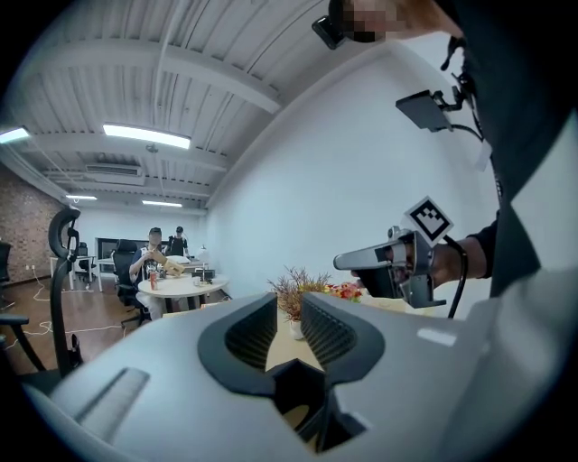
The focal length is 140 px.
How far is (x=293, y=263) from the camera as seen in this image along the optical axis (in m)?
1.307

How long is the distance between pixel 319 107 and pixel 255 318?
1.704 meters

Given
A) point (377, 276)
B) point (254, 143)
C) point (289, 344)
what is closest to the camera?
point (377, 276)

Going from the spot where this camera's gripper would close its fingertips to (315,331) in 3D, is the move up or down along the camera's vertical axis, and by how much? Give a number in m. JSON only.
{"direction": "down", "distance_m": 0.025}

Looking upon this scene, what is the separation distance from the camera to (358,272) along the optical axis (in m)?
0.202

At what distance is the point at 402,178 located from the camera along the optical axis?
0.650m

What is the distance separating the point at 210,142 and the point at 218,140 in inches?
6.67

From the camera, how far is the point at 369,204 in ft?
2.633

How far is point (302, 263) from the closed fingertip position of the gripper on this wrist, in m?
1.143

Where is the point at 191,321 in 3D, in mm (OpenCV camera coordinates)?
(-57, 55, 60)

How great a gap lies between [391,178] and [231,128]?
2.589m

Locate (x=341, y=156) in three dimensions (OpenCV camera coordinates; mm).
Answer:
(421, -570, 957)

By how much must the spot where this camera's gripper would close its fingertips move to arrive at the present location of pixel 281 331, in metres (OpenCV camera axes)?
(-0.038, 0.386, 0.386)

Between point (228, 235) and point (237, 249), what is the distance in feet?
1.936

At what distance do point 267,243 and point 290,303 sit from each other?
1225mm

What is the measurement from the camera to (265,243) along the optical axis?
1.676 meters

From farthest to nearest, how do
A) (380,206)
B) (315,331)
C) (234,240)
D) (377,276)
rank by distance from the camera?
(234,240) → (380,206) → (377,276) → (315,331)

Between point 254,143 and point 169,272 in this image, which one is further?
point 254,143

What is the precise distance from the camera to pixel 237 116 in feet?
5.813

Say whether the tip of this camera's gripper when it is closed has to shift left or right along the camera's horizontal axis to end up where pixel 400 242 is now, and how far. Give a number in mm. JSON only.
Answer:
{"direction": "right", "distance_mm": 147}

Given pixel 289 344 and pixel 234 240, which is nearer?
pixel 289 344

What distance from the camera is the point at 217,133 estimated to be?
206.5 centimetres

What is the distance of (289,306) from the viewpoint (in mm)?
455

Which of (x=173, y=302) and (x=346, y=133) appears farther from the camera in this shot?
(x=173, y=302)

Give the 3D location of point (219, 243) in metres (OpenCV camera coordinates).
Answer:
(-1.705, 0.363, 3.164)

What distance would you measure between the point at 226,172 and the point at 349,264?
340.7 cm

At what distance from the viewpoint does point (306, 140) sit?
1230mm
